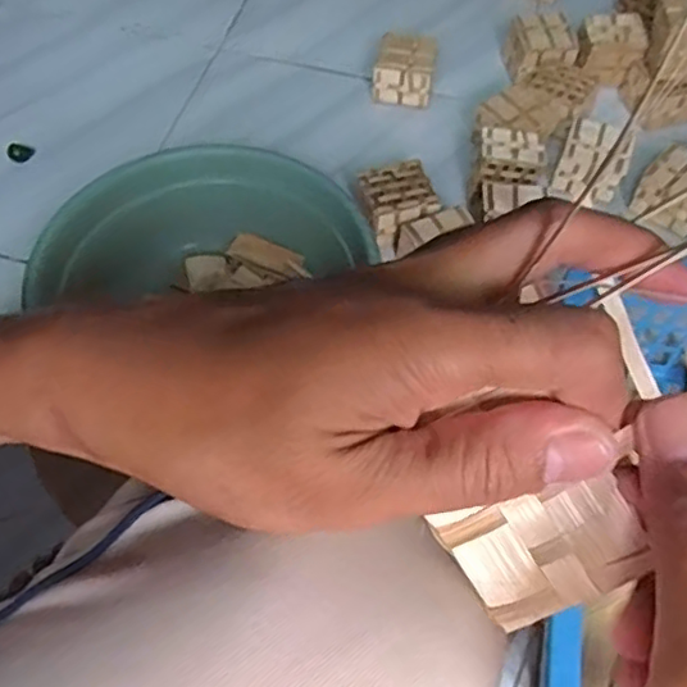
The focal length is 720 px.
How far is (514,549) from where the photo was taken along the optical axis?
0.192m

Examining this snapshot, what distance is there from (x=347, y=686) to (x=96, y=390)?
95 mm

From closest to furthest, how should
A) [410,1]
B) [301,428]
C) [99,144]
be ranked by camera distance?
[301,428] → [99,144] → [410,1]

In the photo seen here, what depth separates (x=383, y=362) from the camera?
6.66 inches

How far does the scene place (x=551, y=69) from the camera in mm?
850

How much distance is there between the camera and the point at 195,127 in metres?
0.860

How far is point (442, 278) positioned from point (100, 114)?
2.609 ft

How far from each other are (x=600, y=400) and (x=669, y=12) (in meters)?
0.788

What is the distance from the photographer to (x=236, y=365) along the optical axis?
17.5 centimetres

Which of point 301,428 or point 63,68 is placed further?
point 63,68

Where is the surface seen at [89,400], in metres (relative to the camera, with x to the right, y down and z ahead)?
(-0.064, 0.014, 0.181)

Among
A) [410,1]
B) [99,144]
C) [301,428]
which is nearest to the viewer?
[301,428]

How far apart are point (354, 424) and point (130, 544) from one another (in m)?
0.088

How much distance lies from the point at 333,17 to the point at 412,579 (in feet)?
2.987

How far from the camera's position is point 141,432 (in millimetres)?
179

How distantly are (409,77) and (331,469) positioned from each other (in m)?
0.771

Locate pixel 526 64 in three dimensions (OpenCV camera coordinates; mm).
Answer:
(220, -336, 872)

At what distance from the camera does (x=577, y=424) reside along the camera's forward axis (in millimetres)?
170

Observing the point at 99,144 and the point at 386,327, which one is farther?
the point at 99,144

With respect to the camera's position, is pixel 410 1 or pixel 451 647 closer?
pixel 451 647

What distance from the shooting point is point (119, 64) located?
2.968 ft

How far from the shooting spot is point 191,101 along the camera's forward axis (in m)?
0.877

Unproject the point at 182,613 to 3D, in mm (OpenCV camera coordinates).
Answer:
(-41, 70, 186)
